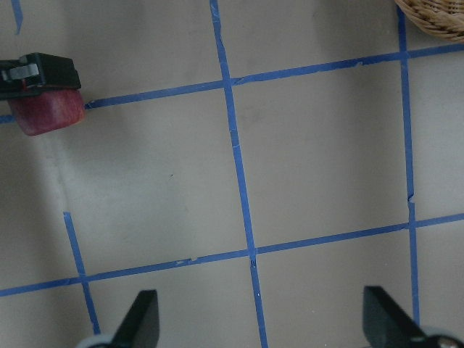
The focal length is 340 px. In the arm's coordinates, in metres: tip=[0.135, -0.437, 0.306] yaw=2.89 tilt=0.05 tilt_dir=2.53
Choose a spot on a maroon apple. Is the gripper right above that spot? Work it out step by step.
Maroon apple: pixel (52, 110)
Spot straight below the gripper: (233, 190)
Gap right in the image ≈ -0.194 m
Gap up in the image ≈ 0.107 m
Image right, in the arm's axes = (cos(yaw), sin(yaw)) = (cos(2.89), sin(2.89)) = (-0.969, 0.249)
Image up, in the arm's axes = (-sin(yaw), cos(yaw)) = (-0.249, -0.969)
Move = gap right × image right + gap up × image up = -0.194 × (-0.969, 0.249) + 0.107 × (-0.249, -0.969) = (0.161, -0.152) m
Target = tip + move = (0.135, -0.437) + (0.161, -0.152) = (0.296, -0.589) m
Length of the move = √(0.161² + (-0.152)²) = 0.221 m
Lined up (within 0.02 m)? 0.221 ≥ 0.02, so no
